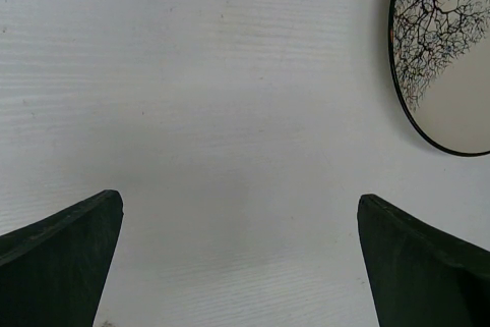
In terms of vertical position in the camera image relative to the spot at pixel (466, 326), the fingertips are further up.
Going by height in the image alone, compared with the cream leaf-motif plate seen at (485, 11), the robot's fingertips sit lower.
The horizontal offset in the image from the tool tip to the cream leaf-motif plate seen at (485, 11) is 18.4 centimetres right.
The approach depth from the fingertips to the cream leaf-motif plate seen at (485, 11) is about 19.6 centimetres.
